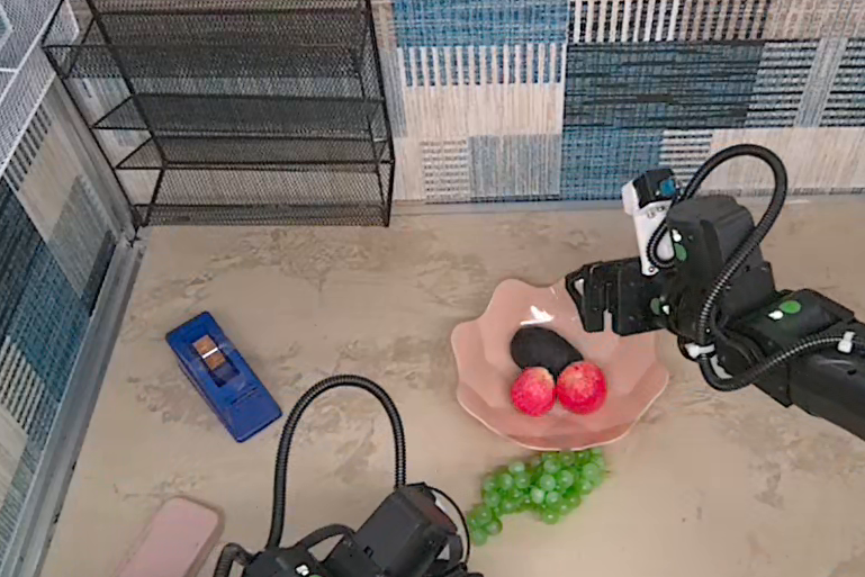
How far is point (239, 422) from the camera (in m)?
0.973
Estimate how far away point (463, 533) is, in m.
0.692
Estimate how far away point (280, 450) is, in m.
0.718
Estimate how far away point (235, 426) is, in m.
0.983
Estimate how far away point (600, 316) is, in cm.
79.7
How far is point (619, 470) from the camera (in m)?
0.965
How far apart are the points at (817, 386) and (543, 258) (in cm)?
62.4
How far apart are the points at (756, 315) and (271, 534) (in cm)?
41.5
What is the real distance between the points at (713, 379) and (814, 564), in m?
0.376
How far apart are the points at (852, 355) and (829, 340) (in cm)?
2.2
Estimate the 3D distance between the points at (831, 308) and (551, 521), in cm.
40.0
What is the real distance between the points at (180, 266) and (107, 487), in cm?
33.4
